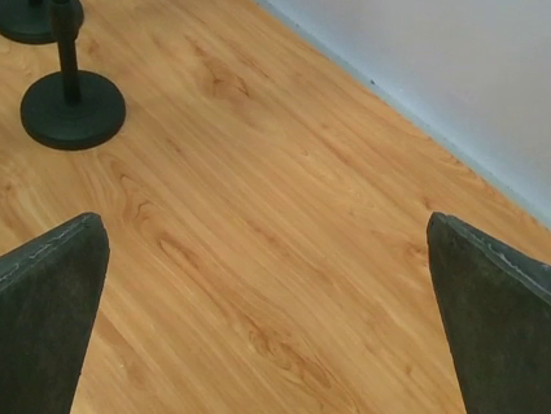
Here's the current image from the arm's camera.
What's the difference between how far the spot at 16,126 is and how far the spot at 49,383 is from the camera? about 47 centimetres
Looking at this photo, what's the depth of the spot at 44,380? about 11 centimetres
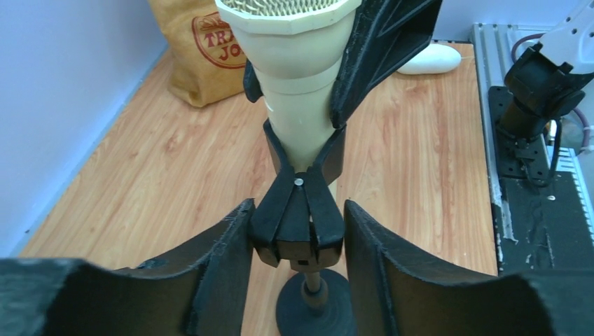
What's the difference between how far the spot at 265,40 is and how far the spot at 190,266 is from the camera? about 3 centimetres
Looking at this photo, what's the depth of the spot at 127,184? about 53 centimetres
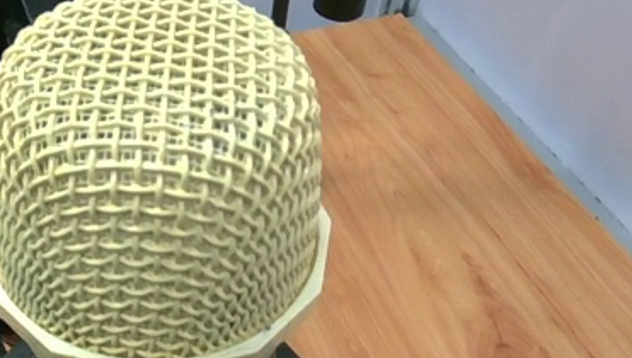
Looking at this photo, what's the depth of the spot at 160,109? about 8 centimetres
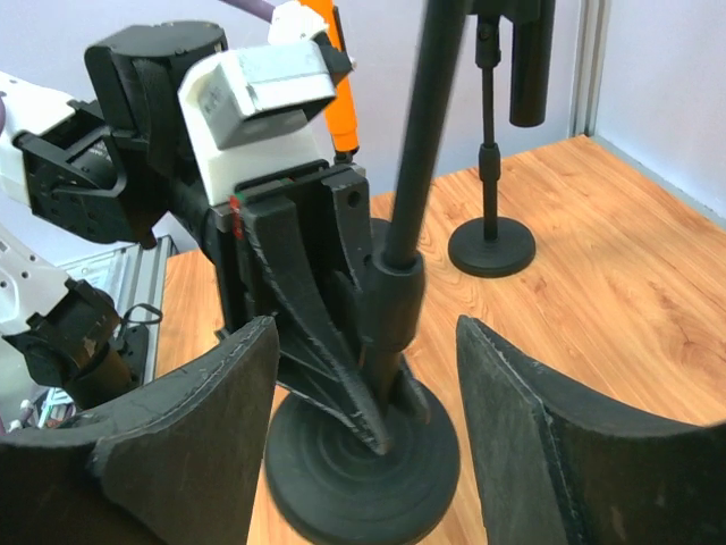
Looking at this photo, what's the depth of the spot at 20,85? about 31 centimetres
